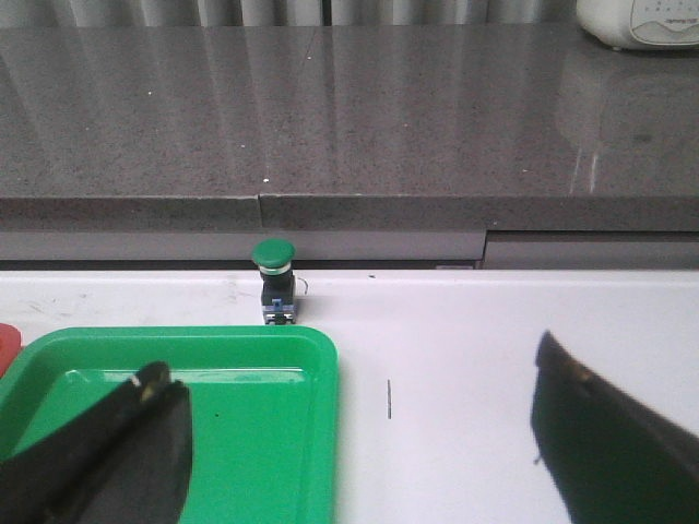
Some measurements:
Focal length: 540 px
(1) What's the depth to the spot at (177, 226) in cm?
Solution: Depth: 53.5 cm.
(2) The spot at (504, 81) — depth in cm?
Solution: 74.4 cm or so.
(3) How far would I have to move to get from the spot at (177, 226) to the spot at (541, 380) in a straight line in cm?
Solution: Roughly 47.5 cm.
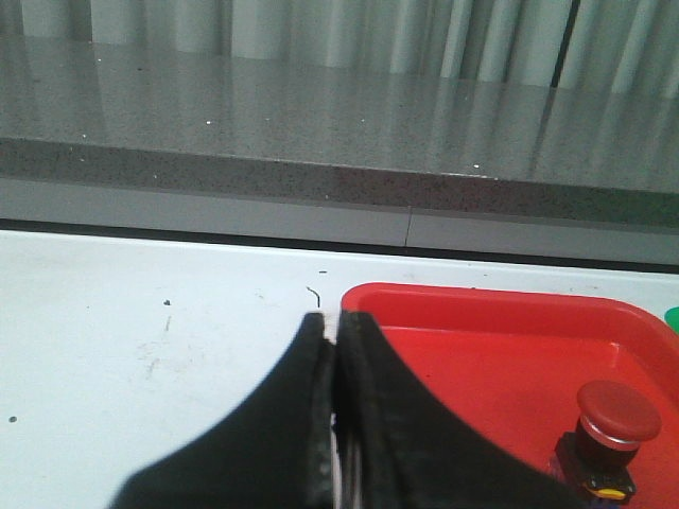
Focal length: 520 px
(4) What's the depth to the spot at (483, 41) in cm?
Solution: Depth: 112.2 cm.
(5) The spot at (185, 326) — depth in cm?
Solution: 41.1 cm or so.
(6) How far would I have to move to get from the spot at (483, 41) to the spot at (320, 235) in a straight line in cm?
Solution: Roughly 77.5 cm.
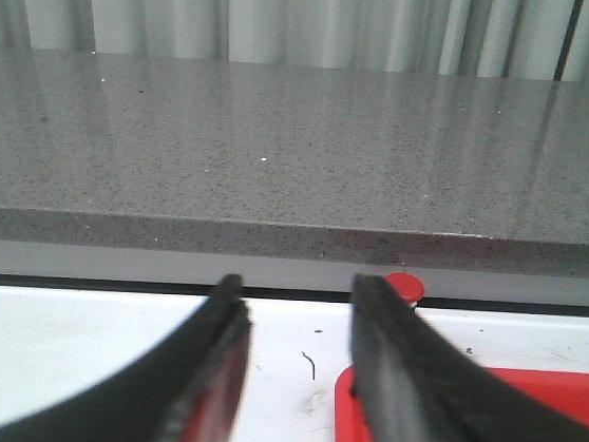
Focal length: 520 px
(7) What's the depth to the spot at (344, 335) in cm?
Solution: Depth: 51.8 cm.
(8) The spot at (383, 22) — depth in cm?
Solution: 104.7 cm or so.
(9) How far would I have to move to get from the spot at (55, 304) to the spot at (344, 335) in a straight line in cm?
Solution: Roughly 29.6 cm.
